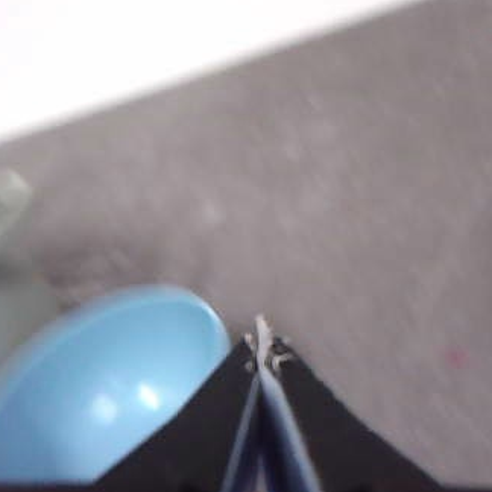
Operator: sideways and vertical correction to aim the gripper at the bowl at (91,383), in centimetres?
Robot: 8.5 cm to the left and 12.8 cm down to line up with the bowl at (91,383).
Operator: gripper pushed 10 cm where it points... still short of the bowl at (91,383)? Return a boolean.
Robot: True
